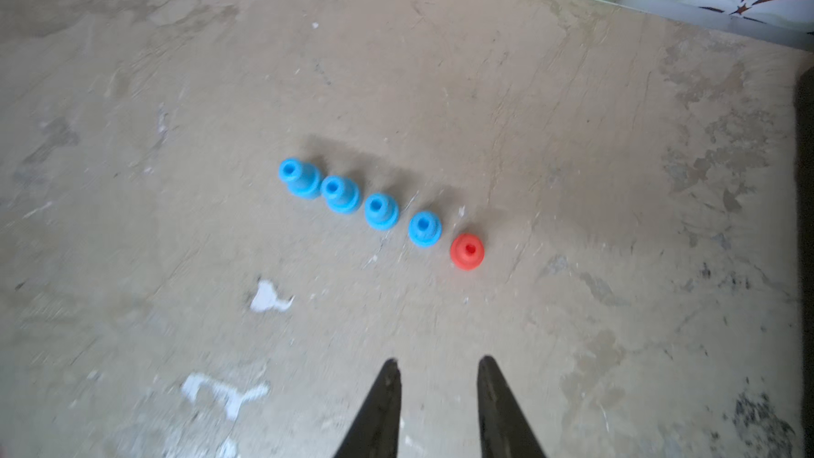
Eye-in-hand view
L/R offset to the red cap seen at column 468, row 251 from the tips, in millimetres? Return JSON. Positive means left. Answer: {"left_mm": -20}
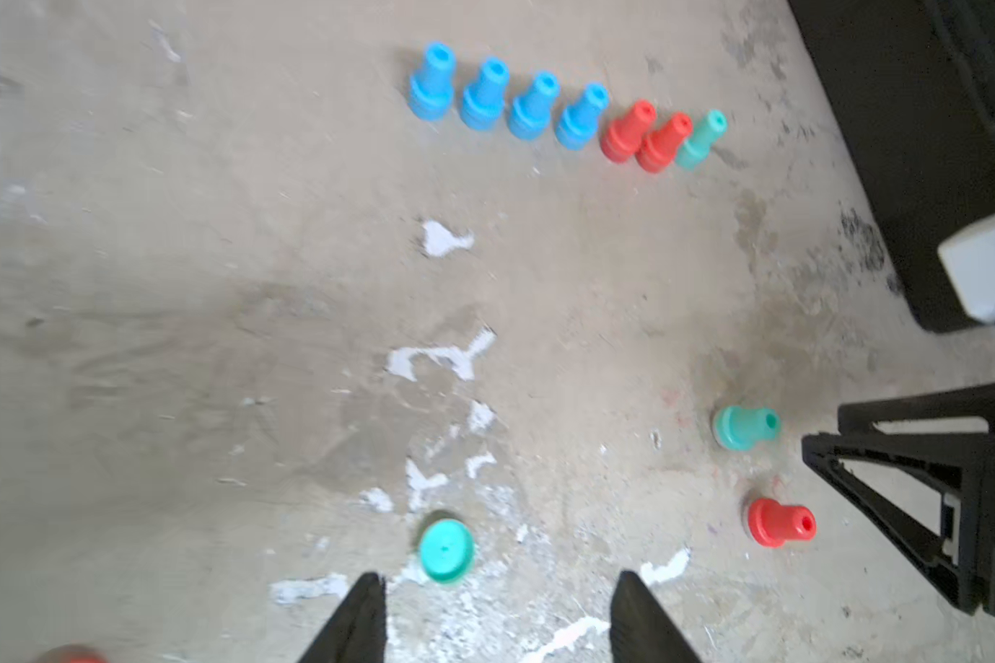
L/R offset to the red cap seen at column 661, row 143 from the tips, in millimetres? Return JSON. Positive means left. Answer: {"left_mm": -110}
